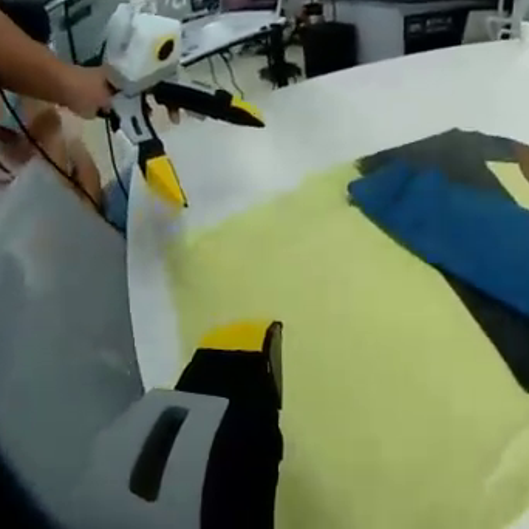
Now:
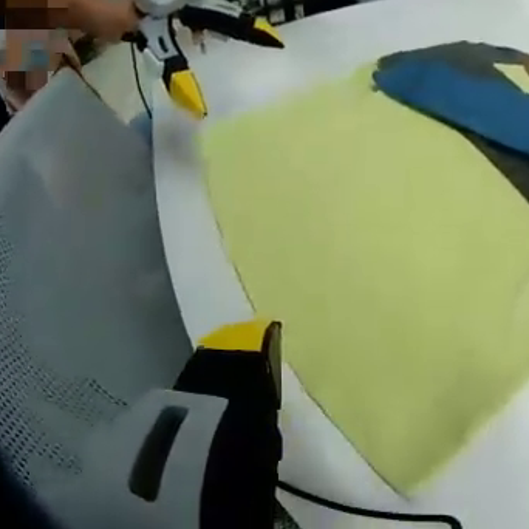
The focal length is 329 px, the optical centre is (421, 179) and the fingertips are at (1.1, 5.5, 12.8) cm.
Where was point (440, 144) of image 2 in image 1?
[415, 287]
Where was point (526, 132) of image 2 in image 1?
[513, 270]
